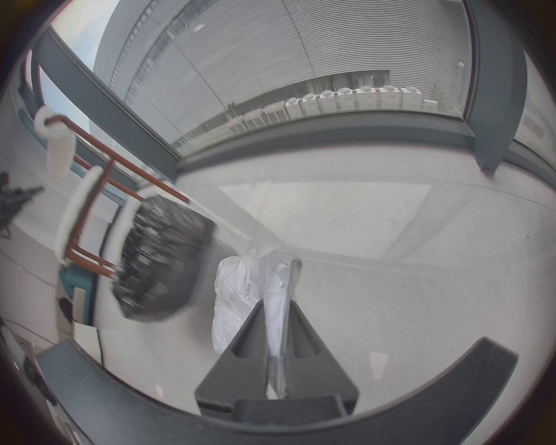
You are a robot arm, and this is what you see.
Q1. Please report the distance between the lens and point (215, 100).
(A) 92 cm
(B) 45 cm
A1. (B)

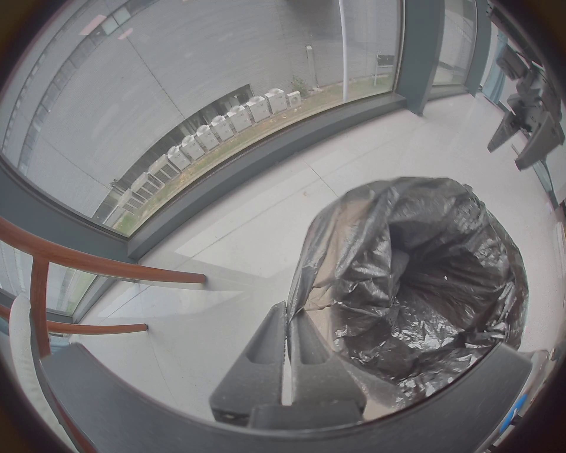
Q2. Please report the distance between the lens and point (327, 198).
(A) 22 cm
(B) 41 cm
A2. (B)

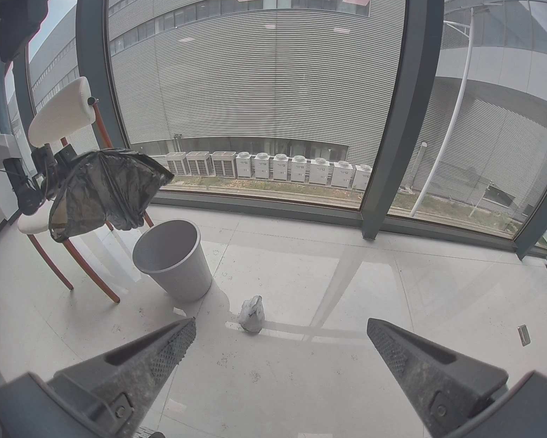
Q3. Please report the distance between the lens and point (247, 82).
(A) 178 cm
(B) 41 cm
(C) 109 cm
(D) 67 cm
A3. (D)

